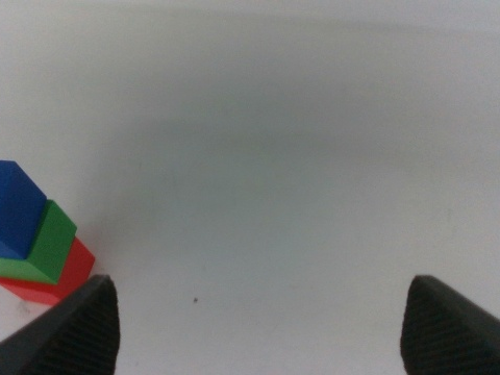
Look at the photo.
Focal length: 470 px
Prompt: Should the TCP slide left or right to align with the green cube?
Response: The answer is left.

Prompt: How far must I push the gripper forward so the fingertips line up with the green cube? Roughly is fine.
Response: 0.20 m along the approach axis.

